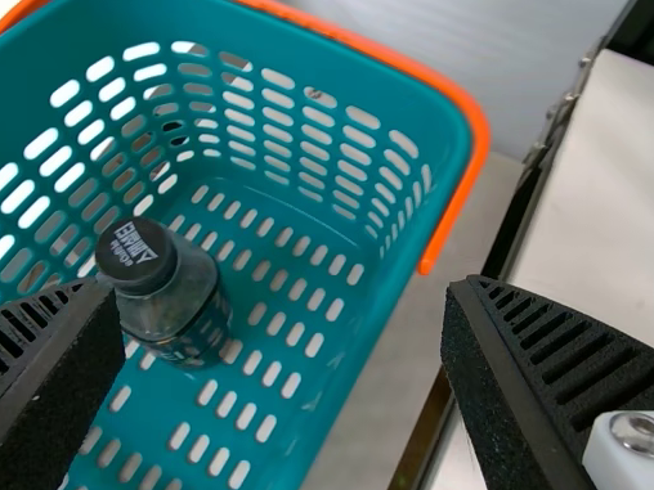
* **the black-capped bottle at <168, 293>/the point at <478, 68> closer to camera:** the black-capped bottle at <168, 293>
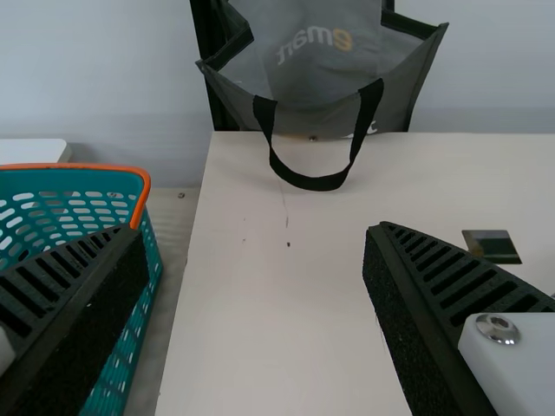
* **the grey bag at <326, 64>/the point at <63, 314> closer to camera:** the point at <63, 314>
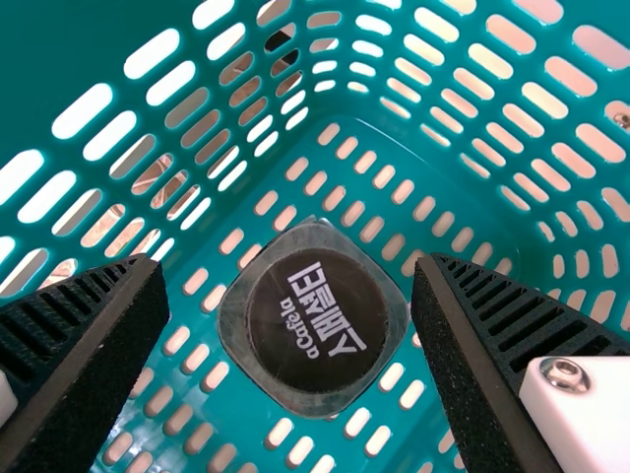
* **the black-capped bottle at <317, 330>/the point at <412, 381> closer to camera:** the black-capped bottle at <317, 330>
